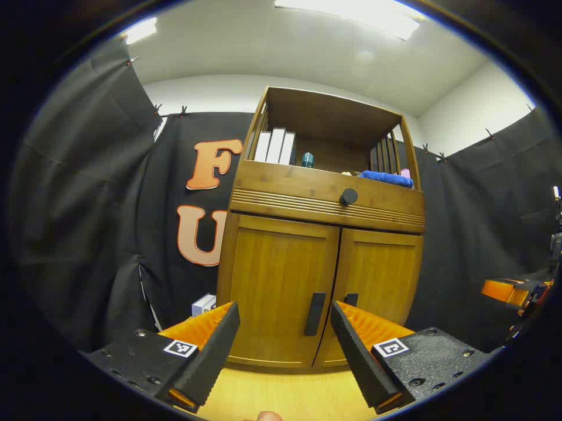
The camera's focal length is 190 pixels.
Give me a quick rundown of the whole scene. A wooden cabinet with two closed doors, a drawer and an open top shelf stands in front of black curtains. The shelf holds some white book-like items, a small teal item and a blue rolled item, and large orange letters hang to the left. The gripper's two fingers show at the bottom of the view.
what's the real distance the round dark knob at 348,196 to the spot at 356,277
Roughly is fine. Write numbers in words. nine inches
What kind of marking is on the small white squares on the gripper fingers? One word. Fiducial
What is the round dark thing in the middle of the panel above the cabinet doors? It's a knob on the cabinet's drawer.
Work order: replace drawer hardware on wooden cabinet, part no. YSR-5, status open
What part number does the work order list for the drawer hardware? The work order lists part number YSR-5.
